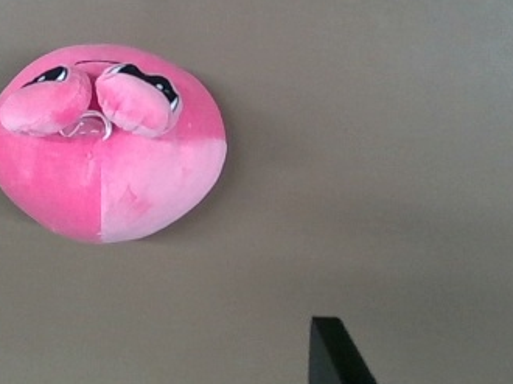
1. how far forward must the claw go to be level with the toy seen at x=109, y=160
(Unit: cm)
About 25.5cm along the axis.
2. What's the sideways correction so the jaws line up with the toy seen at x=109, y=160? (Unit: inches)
Should be 1.4in left.
